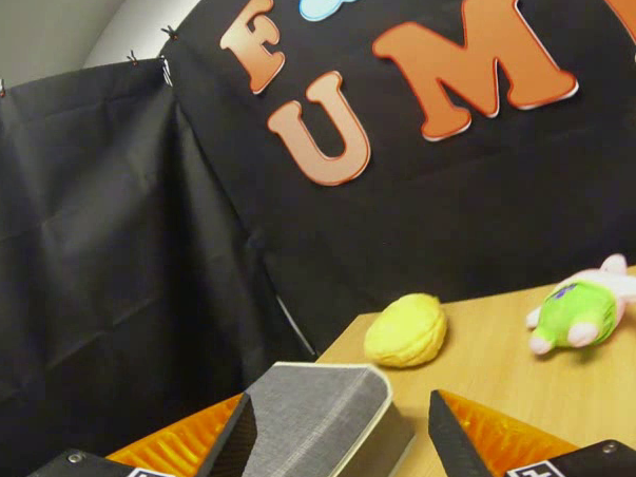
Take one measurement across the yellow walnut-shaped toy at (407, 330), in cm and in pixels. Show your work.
Actual span ≈ 14.6 cm
Opposite edges: (367, 330), (445, 330)
Span in the image = 445 - 367 = 78 px
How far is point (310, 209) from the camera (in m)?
1.033
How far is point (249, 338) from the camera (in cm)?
107.1
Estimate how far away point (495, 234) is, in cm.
74.1
